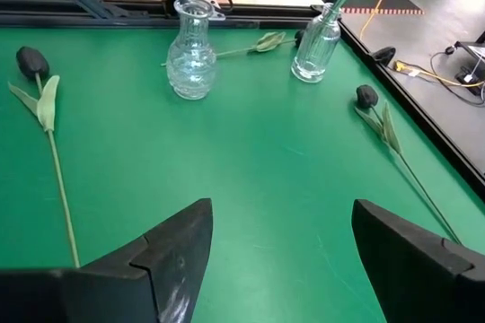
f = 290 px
Operator: Which side edge, left or right, could the green leaf @ column 47, row 102 reach with the shorter sideways trip?
A. right B. left
Robot: B
Operator: From the viewpoint of someone looking back toward the camera, is the green leaf @ column 47, row 102 on their right or left?
A. right B. left
Robot: A
Operator: Suppose two grippers wait at opposite side edges of the image. Which one, right or left, has the shorter reach to the pale leaf @ column 367, row 119?
A. right B. left
Robot: A
